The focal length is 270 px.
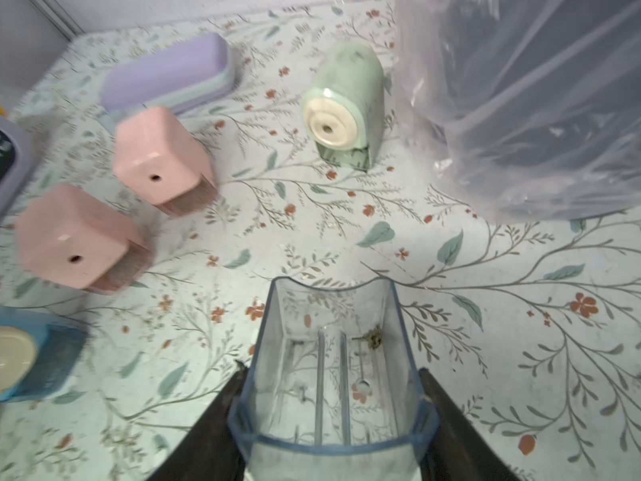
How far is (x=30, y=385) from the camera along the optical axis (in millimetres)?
231

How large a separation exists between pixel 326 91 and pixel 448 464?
0.20m

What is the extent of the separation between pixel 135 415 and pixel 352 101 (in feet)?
0.94

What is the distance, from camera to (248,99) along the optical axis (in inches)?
14.11

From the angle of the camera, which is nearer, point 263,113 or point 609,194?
point 609,194

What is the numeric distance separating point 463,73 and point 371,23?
11.59 inches

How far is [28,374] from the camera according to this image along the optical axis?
22.8 cm

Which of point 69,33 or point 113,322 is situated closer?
point 113,322

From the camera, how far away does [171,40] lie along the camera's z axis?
0.47 meters

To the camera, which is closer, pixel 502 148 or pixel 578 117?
pixel 578 117

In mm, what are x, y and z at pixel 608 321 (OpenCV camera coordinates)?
(195, 51, 173)

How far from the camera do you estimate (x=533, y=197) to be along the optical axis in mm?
166

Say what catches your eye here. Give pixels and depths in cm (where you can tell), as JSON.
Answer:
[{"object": "pale green round-topped sharpener", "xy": [342, 108], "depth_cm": 19.6}, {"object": "clear bluish plastic sharpener tray", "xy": [317, 316]}, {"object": "shavings", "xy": [374, 340]}]

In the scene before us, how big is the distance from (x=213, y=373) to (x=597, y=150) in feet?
0.91

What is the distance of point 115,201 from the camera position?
338mm

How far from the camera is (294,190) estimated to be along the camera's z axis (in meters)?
0.28

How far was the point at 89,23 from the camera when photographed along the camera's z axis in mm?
584

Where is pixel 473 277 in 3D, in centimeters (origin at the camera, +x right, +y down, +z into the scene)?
(12.0, 2.7, 20.4)
